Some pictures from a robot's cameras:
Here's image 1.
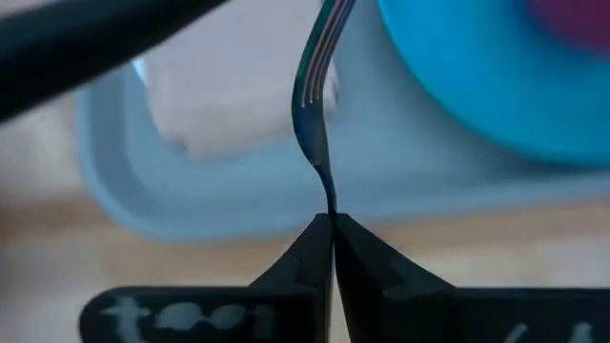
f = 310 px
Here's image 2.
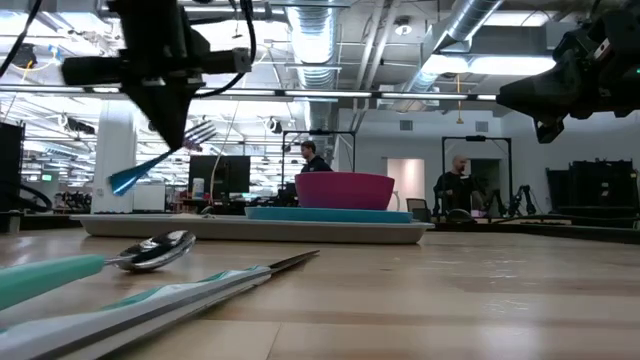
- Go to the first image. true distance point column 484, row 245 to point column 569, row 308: 8 in
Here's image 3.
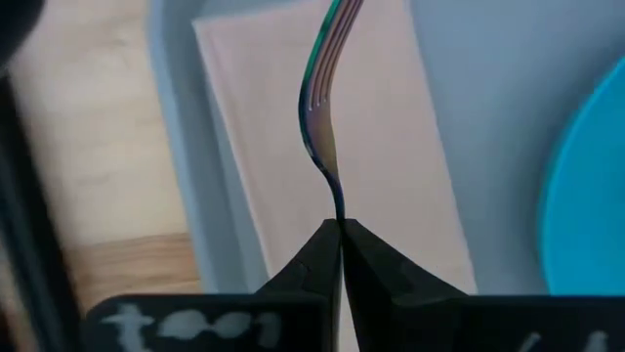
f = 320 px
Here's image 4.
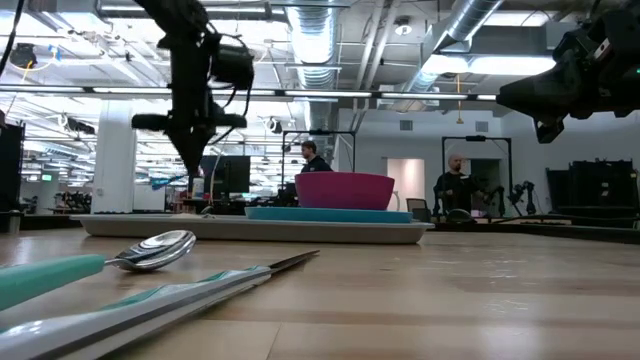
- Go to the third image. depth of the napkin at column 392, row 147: 8 in
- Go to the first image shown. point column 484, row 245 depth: 8 in
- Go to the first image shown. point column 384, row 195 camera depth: 8 in
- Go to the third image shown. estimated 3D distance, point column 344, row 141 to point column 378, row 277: 6 in
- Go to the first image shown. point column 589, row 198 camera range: 8 in
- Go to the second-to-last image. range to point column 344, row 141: 8 in
